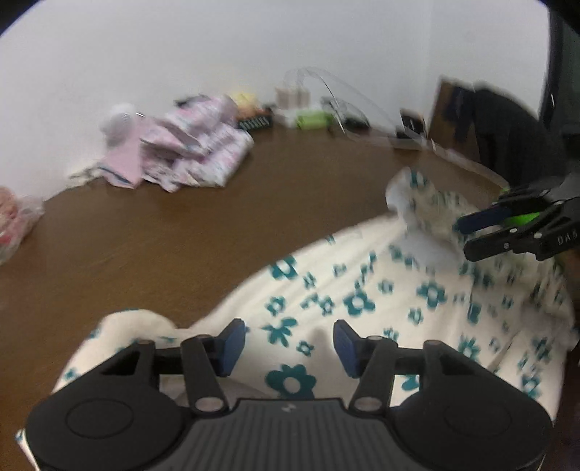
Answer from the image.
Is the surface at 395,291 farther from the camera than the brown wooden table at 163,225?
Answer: No.
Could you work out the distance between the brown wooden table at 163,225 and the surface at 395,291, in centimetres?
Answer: 25.2 cm.
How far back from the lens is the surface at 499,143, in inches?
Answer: 23.3 in.
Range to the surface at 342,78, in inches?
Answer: 27.7 in.
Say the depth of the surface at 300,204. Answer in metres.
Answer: 0.310 m.
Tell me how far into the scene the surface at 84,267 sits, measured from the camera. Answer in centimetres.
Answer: 22.7 cm.
